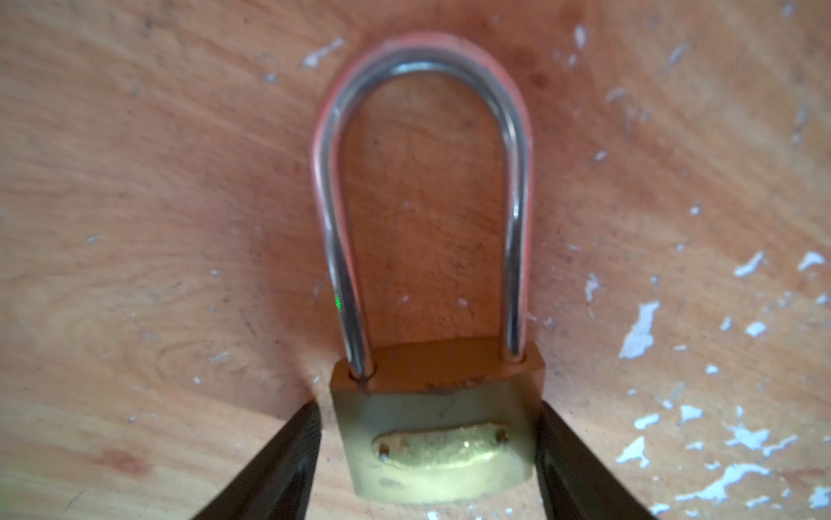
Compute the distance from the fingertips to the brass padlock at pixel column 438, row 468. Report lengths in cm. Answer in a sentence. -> The distance from the fingertips to the brass padlock at pixel column 438, row 468 is 1.6 centimetres.
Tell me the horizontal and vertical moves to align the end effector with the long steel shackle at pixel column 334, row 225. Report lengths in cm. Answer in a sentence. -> Depth aside, aligning with the long steel shackle at pixel column 334, row 225 needs a move of 1.9 centimetres left and 6.2 centimetres up.
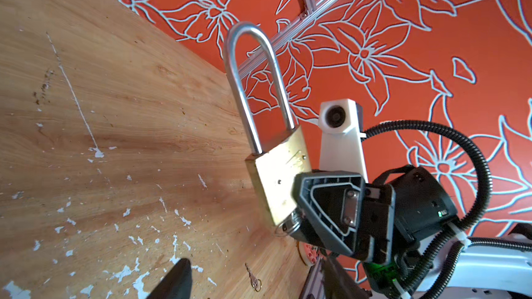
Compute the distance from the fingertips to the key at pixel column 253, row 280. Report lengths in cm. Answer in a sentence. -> The distance from the fingertips to the key at pixel column 253, row 280 is 33.1 centimetres.
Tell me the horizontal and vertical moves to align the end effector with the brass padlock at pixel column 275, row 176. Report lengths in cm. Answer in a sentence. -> Depth aside, aligning with the brass padlock at pixel column 275, row 176 needs a move of 1.4 centimetres right and 1.5 centimetres up.
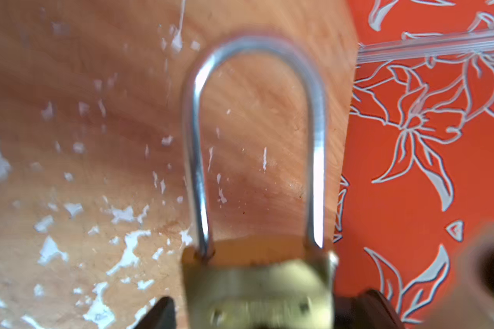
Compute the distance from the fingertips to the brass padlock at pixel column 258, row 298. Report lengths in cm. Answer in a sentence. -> The distance from the fingertips to the brass padlock at pixel column 258, row 298 is 0.4 centimetres.
